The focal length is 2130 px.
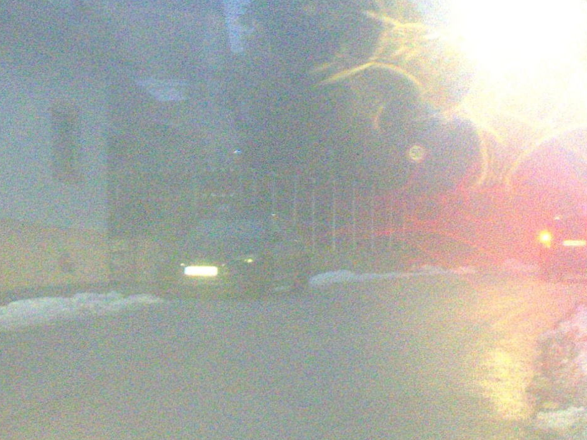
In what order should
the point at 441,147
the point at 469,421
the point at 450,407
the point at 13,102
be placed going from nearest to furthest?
the point at 469,421
the point at 450,407
the point at 13,102
the point at 441,147

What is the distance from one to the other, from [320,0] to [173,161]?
6503 mm

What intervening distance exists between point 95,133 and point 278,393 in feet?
76.0

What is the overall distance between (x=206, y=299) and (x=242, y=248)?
1019 mm

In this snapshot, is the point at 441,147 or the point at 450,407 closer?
the point at 450,407

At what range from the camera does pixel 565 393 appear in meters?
16.6

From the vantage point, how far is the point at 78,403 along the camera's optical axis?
1591 cm

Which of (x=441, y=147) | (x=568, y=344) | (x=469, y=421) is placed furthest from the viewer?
(x=441, y=147)

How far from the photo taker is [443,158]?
63.2 metres

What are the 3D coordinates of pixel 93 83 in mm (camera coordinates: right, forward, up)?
(-3718, 39538, 2525)

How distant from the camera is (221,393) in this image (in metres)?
16.9

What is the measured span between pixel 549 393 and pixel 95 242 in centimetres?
2323

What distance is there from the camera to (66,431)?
1389 cm

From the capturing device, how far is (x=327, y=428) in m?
14.5

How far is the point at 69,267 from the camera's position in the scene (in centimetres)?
3792

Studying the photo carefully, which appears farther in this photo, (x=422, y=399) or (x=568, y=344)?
(x=568, y=344)

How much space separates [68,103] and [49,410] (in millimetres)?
22887

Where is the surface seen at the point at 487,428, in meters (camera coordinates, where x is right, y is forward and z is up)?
(1.30, 14.33, -1.39)

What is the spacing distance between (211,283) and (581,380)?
1771 cm

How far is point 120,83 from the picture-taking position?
134ft

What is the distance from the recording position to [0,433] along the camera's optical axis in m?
13.8

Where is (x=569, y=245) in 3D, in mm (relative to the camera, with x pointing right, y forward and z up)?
(6059, 46905, -565)
